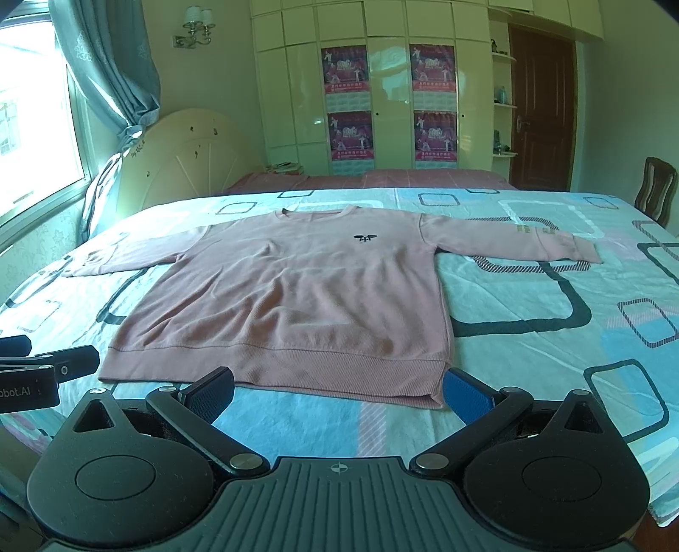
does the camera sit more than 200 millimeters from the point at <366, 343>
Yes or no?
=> yes
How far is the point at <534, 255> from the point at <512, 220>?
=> ~187 millimeters
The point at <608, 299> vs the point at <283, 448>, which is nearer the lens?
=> the point at <283, 448>
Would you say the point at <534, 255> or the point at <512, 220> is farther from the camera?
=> the point at <512, 220>
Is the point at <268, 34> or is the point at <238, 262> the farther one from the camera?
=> the point at <268, 34>
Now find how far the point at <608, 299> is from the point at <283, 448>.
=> ~514 millimeters
